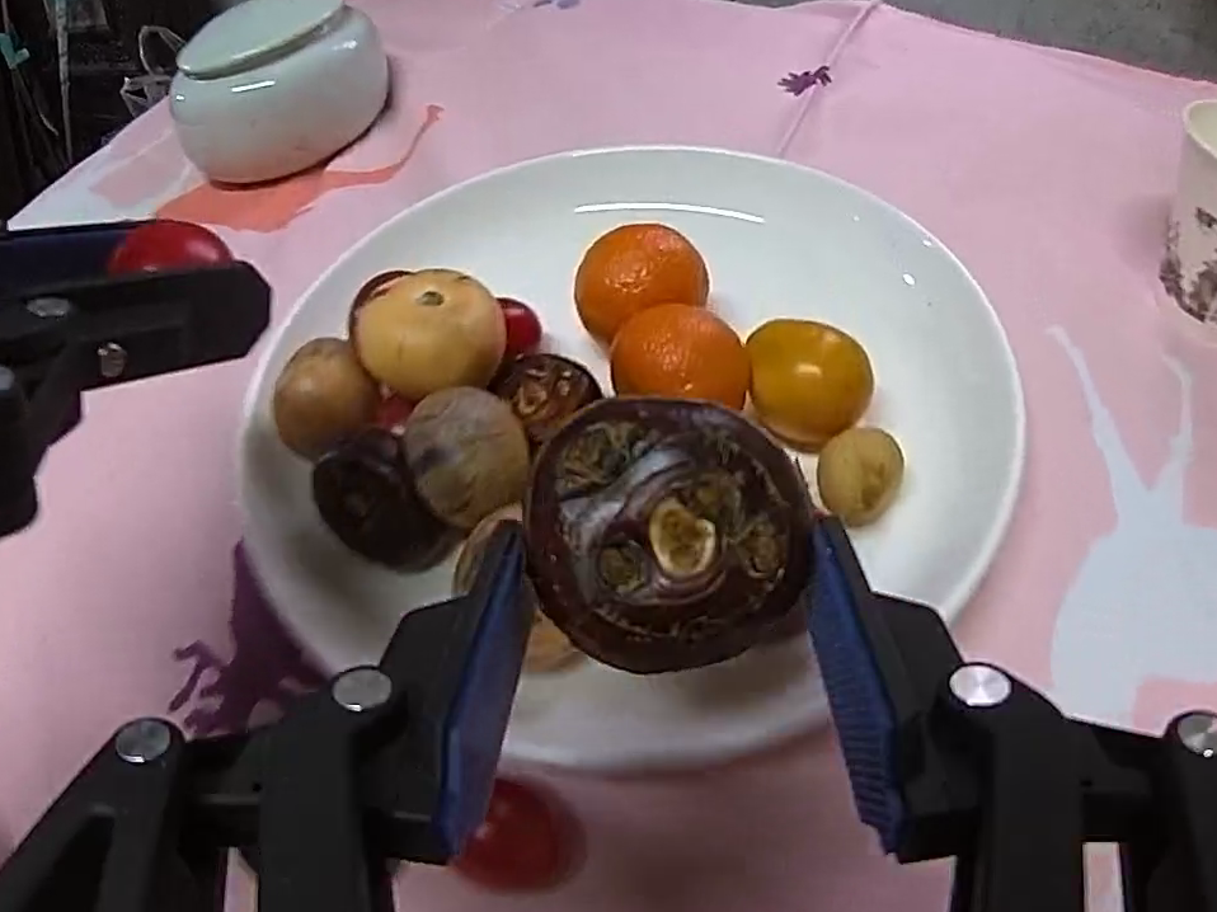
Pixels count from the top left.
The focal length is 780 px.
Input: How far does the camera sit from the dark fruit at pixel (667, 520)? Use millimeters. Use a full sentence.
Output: Measured from the camera, the dark fruit at pixel (667, 520) is 108 mm away.
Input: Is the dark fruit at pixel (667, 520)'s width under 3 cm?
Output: No
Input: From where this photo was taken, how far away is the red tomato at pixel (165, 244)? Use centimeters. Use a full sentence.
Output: The z-distance from the camera to the red tomato at pixel (165, 244) is 12.7 cm.
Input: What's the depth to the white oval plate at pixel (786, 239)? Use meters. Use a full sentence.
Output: In this image, the depth of the white oval plate at pixel (786, 239) is roughly 0.311 m.
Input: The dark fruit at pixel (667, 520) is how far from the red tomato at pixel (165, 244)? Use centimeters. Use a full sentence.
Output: The distance from the red tomato at pixel (165, 244) to the dark fruit at pixel (667, 520) is 10.9 cm.
